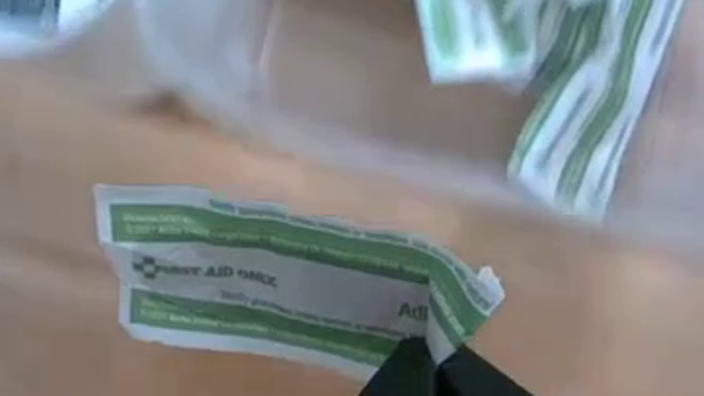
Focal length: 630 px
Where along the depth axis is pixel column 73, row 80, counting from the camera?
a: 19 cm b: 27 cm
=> a
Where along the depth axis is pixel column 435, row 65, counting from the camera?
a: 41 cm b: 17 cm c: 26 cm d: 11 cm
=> b
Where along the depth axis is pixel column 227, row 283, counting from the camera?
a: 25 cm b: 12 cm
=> b
